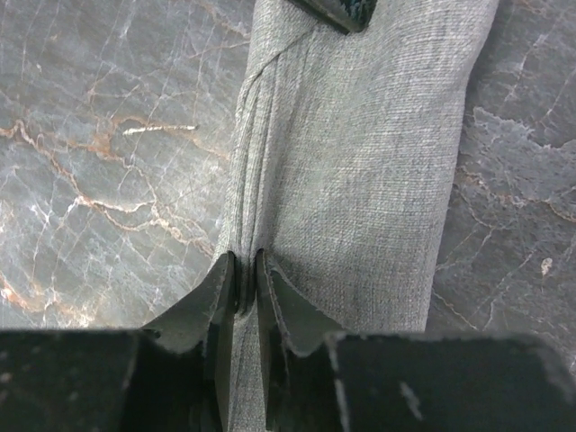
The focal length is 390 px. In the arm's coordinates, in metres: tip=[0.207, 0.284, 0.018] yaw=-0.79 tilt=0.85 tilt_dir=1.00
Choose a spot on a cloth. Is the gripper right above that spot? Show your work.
Cloth: pixel (351, 105)
Where the gripper would land: (245, 261)
Error right in the picture: about 0.039 m
Error up in the picture: about 0.057 m
Picture right, in the arm's axes = (cos(yaw), sin(yaw)) = (cos(-0.79), sin(-0.79)) = (0.704, -0.710)
Picture up, in the arm's axes = (-sin(yaw), cos(yaw)) = (0.710, 0.704)
Move = error right * picture right + error up * picture up = 0.039 * (0.704, -0.710) + 0.057 * (0.710, 0.704) = (0.068, 0.012) m
Target = tip + move = (0.207, 0.284) + (0.068, 0.012) = (0.275, 0.296) m
Distance to move = sqrt(0.068^2 + 0.012^2) = 0.069 m
Lined up (within 0.02 m)? 0.069 >= 0.02, so no
